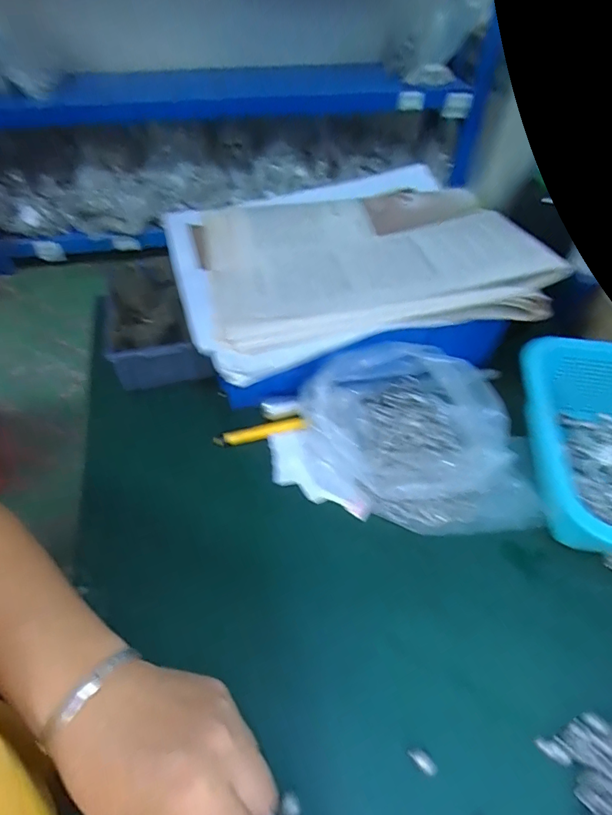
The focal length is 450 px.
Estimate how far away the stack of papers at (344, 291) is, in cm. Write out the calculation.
Endpoints: (194, 346), (567, 261)
Real span ≈ 34.7 cm
Apparent span = sqrt((567 - 194)^2 + (346 - 261)^2) = 383 px
Depth = focal length * real span / apparent span = 450 * 34.7 / 383 = 40.8 cm
